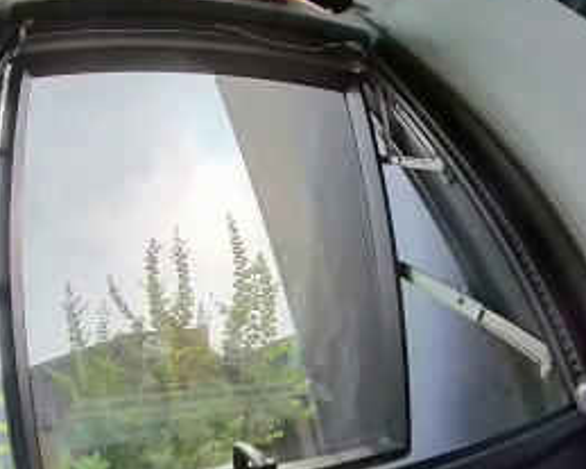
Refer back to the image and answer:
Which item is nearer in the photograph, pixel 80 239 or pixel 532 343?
pixel 532 343

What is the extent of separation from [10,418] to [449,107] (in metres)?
0.844

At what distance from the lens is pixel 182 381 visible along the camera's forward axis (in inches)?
18.59

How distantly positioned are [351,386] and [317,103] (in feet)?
1.913

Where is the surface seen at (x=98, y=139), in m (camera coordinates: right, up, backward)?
(-0.317, 0.178, -0.539)

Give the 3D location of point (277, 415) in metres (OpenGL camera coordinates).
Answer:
(-0.019, -0.300, -0.517)

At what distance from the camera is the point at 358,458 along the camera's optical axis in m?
0.517

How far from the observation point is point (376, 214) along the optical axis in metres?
0.696

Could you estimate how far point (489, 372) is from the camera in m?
0.498

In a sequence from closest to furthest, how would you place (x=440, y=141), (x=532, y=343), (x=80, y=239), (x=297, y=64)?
(x=532, y=343) → (x=80, y=239) → (x=440, y=141) → (x=297, y=64)

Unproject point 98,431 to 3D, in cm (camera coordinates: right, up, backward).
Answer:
(-28.8, -28.1, -39.2)

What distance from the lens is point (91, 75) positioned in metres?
0.576

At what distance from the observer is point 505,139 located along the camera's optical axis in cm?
51.9

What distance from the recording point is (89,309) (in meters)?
0.447

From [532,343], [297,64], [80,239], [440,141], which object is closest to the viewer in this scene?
[532,343]

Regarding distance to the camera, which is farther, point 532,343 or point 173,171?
point 173,171

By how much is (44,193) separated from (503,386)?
78.4 centimetres

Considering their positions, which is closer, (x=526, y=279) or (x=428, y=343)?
(x=526, y=279)

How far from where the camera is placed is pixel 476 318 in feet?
1.608

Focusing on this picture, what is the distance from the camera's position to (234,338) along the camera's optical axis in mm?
529

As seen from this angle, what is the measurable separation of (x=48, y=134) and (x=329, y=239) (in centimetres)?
53.0

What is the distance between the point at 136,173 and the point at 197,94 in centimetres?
20.6

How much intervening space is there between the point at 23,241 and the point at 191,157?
1.016 feet
